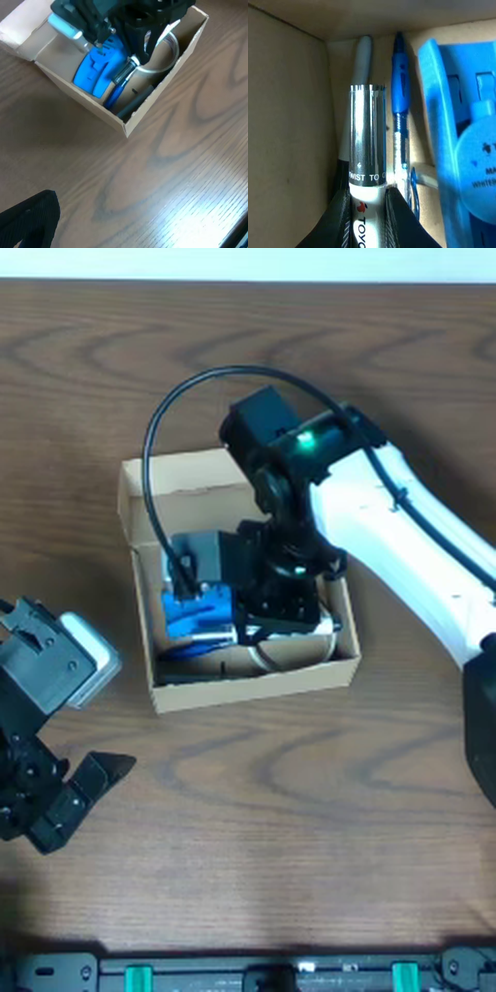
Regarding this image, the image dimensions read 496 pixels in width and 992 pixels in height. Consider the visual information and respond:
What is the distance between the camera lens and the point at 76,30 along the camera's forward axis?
0.204m

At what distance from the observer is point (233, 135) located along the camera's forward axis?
0.348m

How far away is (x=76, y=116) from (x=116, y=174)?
11.4 cm

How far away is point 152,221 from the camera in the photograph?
33.0 cm

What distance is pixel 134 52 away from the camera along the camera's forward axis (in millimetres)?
280

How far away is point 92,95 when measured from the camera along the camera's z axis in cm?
36.2

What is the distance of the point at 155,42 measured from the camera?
281 millimetres

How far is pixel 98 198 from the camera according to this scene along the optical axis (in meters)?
0.345

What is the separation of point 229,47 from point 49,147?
35.2 centimetres

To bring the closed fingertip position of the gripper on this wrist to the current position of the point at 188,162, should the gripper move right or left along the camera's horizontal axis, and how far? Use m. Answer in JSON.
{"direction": "right", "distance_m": 0.088}

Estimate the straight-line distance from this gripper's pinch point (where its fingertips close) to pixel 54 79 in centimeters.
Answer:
24.2

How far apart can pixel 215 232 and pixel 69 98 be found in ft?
1.019

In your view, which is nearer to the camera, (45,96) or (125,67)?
(125,67)

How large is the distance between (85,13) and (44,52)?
0.113m

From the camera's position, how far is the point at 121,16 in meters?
0.235

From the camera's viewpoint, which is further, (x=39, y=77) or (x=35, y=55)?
(x=39, y=77)

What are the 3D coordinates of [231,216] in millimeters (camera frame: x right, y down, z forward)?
(165, 143, 321)

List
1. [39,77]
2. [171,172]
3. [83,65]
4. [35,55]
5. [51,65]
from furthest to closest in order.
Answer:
[39,77]
[83,65]
[171,172]
[51,65]
[35,55]

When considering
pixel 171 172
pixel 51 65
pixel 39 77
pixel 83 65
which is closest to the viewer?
pixel 51 65

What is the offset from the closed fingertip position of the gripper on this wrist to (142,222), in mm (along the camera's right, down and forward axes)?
(13, 112, 237)

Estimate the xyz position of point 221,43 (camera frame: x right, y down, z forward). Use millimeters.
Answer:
(177, -147, 386)

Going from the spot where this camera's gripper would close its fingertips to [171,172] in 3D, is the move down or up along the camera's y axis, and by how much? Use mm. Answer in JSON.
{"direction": "down", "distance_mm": 42}

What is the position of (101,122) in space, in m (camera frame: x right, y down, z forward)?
(-0.034, -0.003, 0.370)

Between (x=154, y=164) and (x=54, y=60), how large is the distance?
0.679 ft

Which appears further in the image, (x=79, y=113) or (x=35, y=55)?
(x=79, y=113)

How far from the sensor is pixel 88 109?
1.227ft

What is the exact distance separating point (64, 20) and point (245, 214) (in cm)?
35.1
